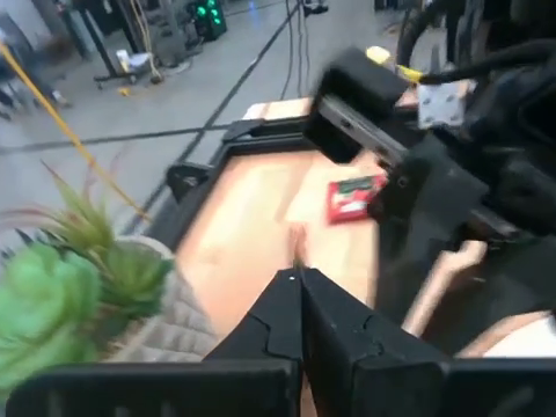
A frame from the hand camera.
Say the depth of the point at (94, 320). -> About 20.9cm from the camera.
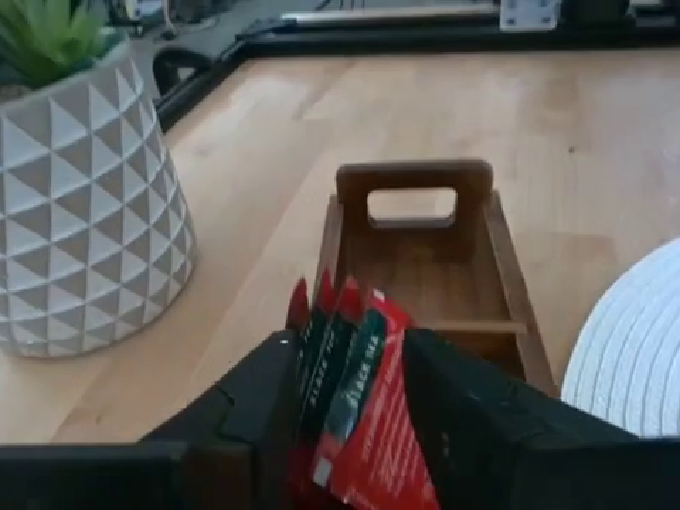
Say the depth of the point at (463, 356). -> About 8.8cm from the camera.
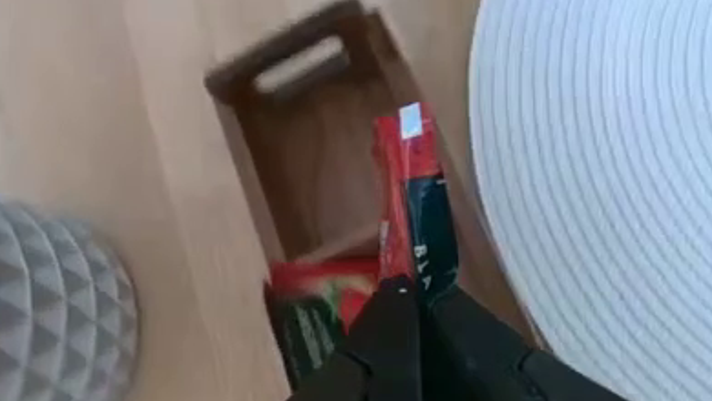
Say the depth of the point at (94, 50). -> About 33.7cm from the camera.
